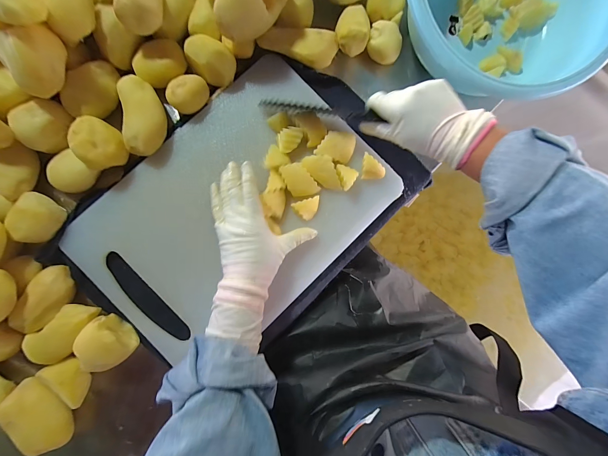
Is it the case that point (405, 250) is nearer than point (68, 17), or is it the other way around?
point (68, 17)

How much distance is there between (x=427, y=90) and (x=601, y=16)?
272mm

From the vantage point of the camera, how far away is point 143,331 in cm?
36.7

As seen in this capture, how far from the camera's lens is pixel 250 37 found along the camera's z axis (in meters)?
0.357

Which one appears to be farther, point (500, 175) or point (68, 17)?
point (68, 17)

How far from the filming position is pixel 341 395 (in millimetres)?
347

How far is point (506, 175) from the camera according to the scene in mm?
267

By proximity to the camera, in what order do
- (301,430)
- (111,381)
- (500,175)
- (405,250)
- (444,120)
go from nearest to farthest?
(500,175) → (444,120) → (301,430) → (111,381) → (405,250)

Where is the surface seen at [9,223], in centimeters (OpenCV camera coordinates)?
(-36.4, -0.5, 34.4)

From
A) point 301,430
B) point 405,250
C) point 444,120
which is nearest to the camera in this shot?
point 444,120

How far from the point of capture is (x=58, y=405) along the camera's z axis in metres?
0.338

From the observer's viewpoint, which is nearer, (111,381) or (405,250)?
(111,381)

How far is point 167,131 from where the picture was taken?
1.237ft

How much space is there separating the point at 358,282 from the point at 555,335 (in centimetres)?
21.6

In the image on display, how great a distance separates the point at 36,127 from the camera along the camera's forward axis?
341 millimetres

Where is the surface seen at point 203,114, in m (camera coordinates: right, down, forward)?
(-0.138, -0.156, 0.383)

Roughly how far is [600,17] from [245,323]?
578mm

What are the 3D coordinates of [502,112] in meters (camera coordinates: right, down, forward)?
(0.501, -0.292, 0.705)

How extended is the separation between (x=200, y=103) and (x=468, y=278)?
3.059 ft

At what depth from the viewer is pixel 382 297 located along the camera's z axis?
0.401m

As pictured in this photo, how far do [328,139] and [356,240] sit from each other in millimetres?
143

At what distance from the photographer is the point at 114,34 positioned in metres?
0.345

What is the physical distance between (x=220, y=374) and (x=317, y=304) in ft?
0.558
